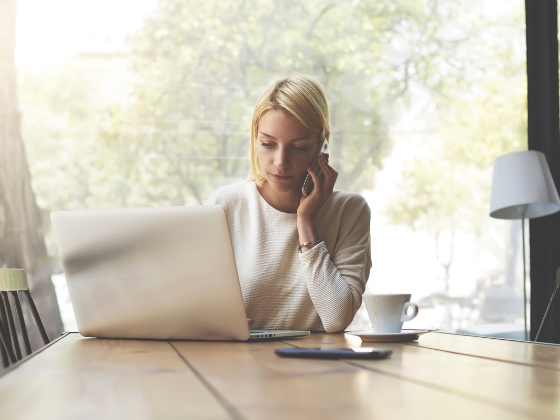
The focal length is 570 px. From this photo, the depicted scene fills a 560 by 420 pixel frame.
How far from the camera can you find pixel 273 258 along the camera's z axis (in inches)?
64.4

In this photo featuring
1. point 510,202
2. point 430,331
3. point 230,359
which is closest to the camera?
point 230,359

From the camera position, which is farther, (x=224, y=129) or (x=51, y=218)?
(x=224, y=129)

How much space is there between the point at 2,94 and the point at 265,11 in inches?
56.8

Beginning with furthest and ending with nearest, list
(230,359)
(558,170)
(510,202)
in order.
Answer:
1. (558,170)
2. (510,202)
3. (230,359)

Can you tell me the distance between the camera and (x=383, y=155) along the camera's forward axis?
10.6 ft

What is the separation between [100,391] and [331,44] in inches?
115

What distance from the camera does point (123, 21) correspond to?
3.05 metres

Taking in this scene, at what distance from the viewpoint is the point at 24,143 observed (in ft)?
9.59

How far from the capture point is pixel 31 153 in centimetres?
293

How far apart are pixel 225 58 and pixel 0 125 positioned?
47.6 inches

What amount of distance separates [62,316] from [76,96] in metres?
1.14

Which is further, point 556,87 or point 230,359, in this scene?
point 556,87

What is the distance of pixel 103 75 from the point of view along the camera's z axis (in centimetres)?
302

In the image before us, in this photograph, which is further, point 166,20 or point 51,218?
point 166,20

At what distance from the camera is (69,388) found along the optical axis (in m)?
0.55

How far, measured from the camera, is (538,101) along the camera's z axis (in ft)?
11.0

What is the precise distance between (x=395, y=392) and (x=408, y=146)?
9.37ft

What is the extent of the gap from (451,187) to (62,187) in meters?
2.13

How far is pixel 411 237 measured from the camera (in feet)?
10.5

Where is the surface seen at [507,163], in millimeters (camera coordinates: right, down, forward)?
(1125, -231, 2842)

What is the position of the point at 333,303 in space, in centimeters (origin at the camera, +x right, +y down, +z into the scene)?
(13, 23, 139)

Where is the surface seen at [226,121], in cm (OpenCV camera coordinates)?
(-29, -48, 311)
